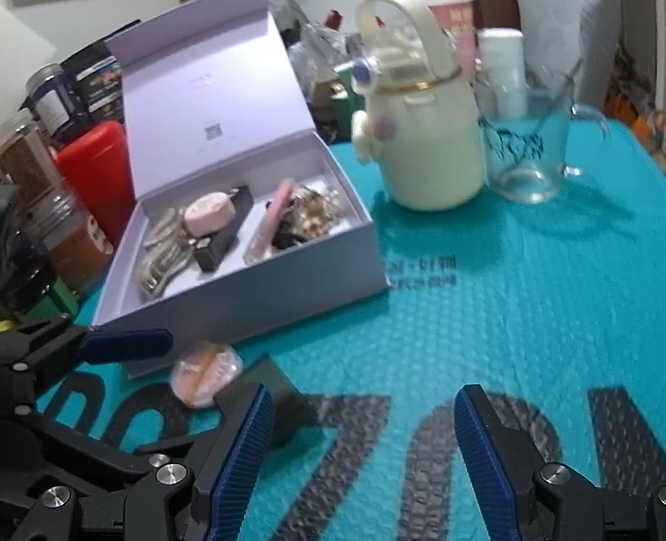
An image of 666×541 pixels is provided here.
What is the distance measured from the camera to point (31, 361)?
15.2 centimetres

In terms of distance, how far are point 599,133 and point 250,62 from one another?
0.439 m

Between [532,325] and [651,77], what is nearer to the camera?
[532,325]

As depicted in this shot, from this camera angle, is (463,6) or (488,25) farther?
(488,25)

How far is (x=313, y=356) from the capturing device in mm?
272

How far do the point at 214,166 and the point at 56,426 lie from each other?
1.212ft

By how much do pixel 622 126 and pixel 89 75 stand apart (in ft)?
2.326

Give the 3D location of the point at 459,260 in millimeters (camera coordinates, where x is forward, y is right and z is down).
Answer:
(305, 96, -8)

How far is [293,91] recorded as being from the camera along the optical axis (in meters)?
0.456

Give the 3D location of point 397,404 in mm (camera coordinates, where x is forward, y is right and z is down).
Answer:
(226, 36, 77)

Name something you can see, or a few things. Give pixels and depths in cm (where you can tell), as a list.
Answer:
- red canister [96, 166]: 42.6 cm
- cream bottle [427, 139]: 30.9 cm
- clear glass mug [531, 153]

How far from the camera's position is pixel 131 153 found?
454 millimetres

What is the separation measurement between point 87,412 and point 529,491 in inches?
13.14

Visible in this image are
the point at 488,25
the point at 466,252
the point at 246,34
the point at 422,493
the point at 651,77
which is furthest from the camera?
the point at 488,25

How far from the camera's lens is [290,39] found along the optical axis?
0.656m

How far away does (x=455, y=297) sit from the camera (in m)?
0.278

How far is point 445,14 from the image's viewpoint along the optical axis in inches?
16.07

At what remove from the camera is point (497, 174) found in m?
0.341
